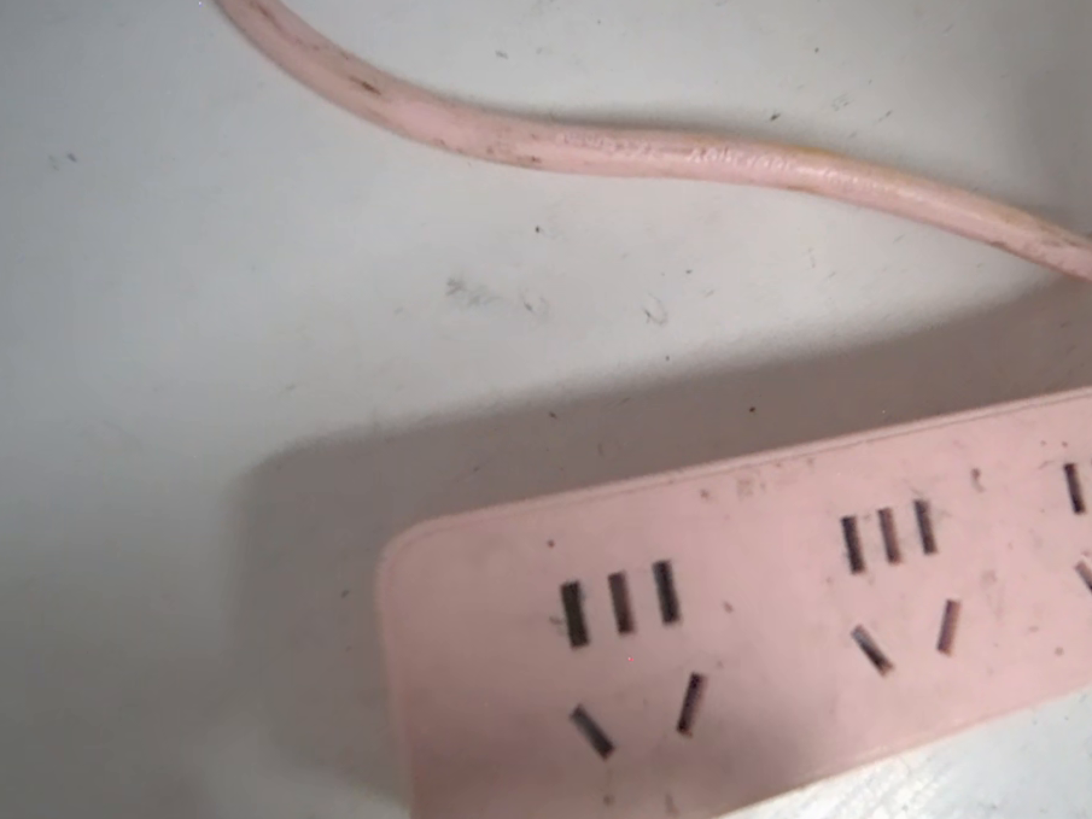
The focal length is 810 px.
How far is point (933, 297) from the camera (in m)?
0.157
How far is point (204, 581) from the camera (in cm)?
11.5
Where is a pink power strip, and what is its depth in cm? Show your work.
Location: (663, 648)
Edges: (844, 439), (943, 735)
Size in pixels = sqrt((943 - 844)**2 + (735 - 439)**2) = 312 px
Actual size ~ 4.3 cm
Depth = focal length * actual size / size in pixels = 810 * 4.3 / 312 = 11.2 cm
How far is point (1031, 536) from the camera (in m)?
0.126
